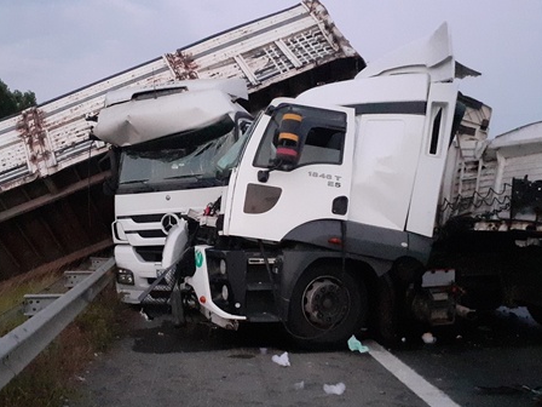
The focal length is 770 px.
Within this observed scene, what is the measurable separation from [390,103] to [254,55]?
5969 mm

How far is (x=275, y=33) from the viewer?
526 inches

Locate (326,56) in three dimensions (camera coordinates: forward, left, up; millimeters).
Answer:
(13048, -928, 2486)

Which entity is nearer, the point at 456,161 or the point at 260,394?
the point at 260,394

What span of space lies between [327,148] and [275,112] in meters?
0.60

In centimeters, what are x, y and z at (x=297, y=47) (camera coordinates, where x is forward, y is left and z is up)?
(1322, -44, 267)

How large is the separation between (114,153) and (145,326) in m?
2.72

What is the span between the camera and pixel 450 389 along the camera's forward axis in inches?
229

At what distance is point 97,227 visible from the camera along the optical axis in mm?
12780

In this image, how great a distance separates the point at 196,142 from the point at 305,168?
3049mm

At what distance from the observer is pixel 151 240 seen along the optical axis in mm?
9697

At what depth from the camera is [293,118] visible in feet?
22.6

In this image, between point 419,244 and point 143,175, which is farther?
point 143,175

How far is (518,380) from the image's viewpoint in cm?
620

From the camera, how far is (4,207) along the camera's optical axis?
1188 centimetres

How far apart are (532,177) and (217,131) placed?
3826mm

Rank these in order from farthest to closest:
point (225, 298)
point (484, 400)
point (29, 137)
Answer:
point (29, 137) > point (225, 298) > point (484, 400)

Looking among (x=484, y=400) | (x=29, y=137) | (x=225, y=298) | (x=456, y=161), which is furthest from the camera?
(x=29, y=137)

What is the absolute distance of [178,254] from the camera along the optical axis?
26.1ft

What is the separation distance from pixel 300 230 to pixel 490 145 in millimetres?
2820

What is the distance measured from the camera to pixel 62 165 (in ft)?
38.2

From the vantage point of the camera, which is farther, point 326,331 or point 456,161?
point 456,161

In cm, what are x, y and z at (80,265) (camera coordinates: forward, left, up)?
(1280, 322, -105)
